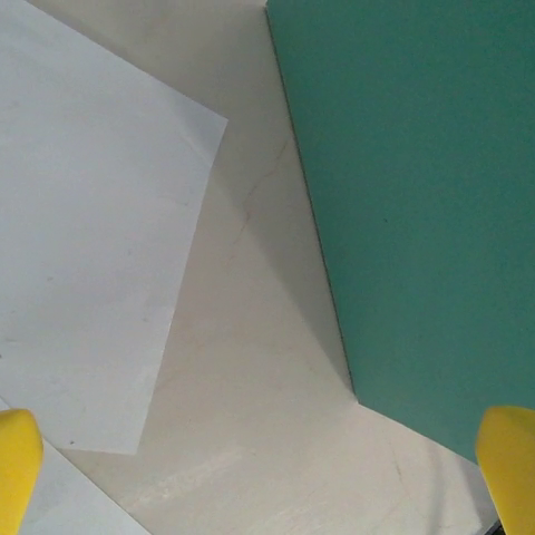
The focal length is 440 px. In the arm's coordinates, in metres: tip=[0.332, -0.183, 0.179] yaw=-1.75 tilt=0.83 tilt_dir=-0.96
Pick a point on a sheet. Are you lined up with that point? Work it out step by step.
Sheet: at (38, 223)
Spot straight below the gripper: (66, 364)
Offset right in the picture ≈ -0.016 m
Offset up in the picture ≈ 0.071 m
Picture right, in the arm's axes = (cos(yaw), sin(yaw)) = (cos(-1.75), sin(-1.75)) = (-0.178, -0.984)
Picture up, in the arm's axes = (-sin(yaw), cos(yaw)) = (0.984, -0.178)
Move = offset right * picture right + offset up * picture up = -0.016 * (-0.178, -0.984) + 0.071 * (0.984, -0.178) = (0.073, 0.003) m
Target = tip + move = (0.332, -0.183) + (0.073, 0.003) = (0.405, -0.180) m
Length of the move = sqrt(0.073^2 + 0.003^2) = 0.073 m
Lined up (within 0.02 m)? 0.073 >= 0.02, so no
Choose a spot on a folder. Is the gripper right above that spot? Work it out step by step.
Folder: at (450, 201)
Spot straight below the gripper: (66, 364)
Offset right in the picture ≈ 0.134 m
Offset up in the picture ≈ 0.075 m
Picture right, in the arm's axes = (cos(yaw), sin(yaw)) = (cos(-1.75), sin(-1.75)) = (-0.178, -0.984)
Picture up, in the arm's axes = (-sin(yaw), cos(yaw)) = (0.984, -0.178)
Move = offset right * picture right + offset up * picture up = 0.134 * (-0.178, -0.984) + 0.075 * (0.984, -0.178) = (0.050, -0.145) m
Target = tip + move = (0.332, -0.183) + (0.050, -0.145) = (0.382, -0.328) m
Length of the move = sqrt(0.050^2 + (-0.145)^2) = 0.153 m
Lined up (within 0.02 m)? 0.153 >= 0.02, so no
